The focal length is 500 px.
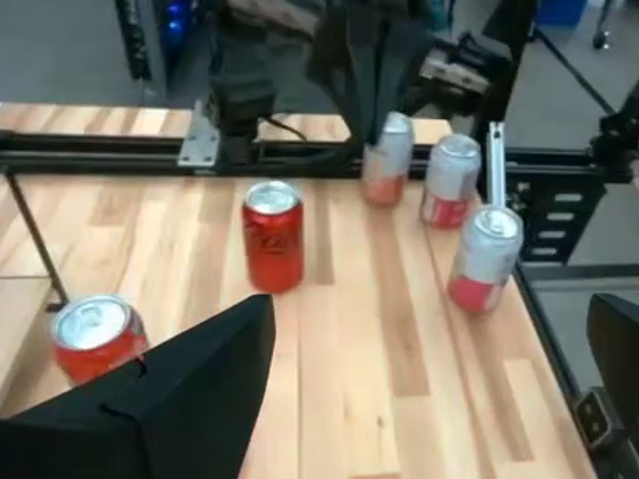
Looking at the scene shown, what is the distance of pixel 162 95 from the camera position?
2.32 m

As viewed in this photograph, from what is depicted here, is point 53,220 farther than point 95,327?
Yes

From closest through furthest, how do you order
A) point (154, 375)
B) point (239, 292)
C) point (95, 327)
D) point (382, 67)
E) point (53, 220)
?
point (154, 375)
point (382, 67)
point (95, 327)
point (239, 292)
point (53, 220)

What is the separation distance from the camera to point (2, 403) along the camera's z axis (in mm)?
454

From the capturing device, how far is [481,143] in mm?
716

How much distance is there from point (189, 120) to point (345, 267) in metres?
0.39

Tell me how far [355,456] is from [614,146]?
0.67m

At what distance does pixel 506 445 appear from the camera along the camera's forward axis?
0.47m

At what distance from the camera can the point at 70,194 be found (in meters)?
0.72

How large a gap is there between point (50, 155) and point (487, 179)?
62.9cm

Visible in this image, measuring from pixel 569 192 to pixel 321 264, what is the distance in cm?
49.6

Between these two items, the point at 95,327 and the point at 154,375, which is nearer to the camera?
the point at 154,375

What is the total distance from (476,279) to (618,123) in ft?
1.44

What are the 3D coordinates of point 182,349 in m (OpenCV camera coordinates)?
(-0.021, 0.017, 0.082)

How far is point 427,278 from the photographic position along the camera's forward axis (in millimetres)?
643

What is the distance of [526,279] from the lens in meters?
0.64

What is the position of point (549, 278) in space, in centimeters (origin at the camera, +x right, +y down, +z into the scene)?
(91.0, 15.4, 188.7)

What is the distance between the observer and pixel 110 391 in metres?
0.07

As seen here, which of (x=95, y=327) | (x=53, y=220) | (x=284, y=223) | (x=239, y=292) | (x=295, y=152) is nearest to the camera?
(x=95, y=327)

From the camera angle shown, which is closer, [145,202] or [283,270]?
[283,270]

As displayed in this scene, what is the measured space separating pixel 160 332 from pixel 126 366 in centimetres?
50.6

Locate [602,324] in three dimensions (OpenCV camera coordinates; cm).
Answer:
(5.7, 1.7, 9.5)

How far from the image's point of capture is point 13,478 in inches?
1.80
